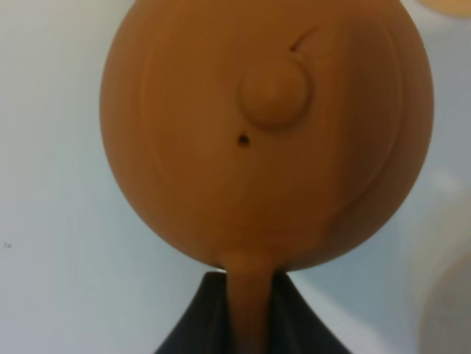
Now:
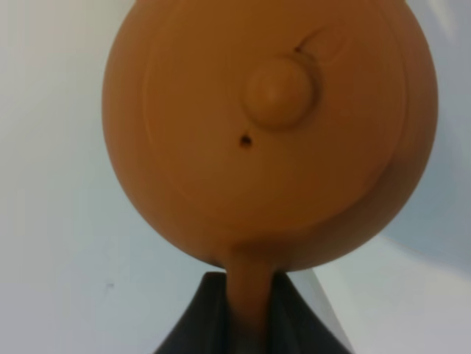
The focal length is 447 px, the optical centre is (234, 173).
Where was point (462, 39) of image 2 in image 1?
[440, 92]
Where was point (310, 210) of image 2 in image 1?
[306, 201]
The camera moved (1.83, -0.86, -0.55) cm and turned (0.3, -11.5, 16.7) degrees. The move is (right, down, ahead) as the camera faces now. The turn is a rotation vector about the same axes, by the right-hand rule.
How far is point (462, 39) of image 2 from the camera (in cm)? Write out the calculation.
Same point in image 1: (440, 92)
Lens distortion: small
Without the rotation = (440, 92) rotated by (-0.3, 11.5, -16.7) degrees = (522, 9)
Parallax in x = 522 - 462 = 60 px
Pixels from centre = 522 - 234 = 288 px
Depth = (focal length * move right - pixels from centre * move ahead) / parallax = (447 * 1.83 - 288 * (-0.55)) / 60 = (818.01 - (-158.4)) / 60 = 976.41 / 60 = 16.3 cm
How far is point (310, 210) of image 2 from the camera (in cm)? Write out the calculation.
Same point in image 1: (306, 201)
Lens distortion: small
Without the rotation = (306, 201) rotated by (-0.3, 11.5, -16.7) degrees = (407, 168)
Parallax in x = 407 - 310 = 97 px
Pixels from centre = 407 - 234 = 173 px
Depth = (focal length * move right - pixels from centre * move ahead) / parallax = (447 * 1.83 - 173 * (-0.55)) / 97 = (818.01 - (-95.15)) / 97 = 913.16 / 97 = 9.4 cm
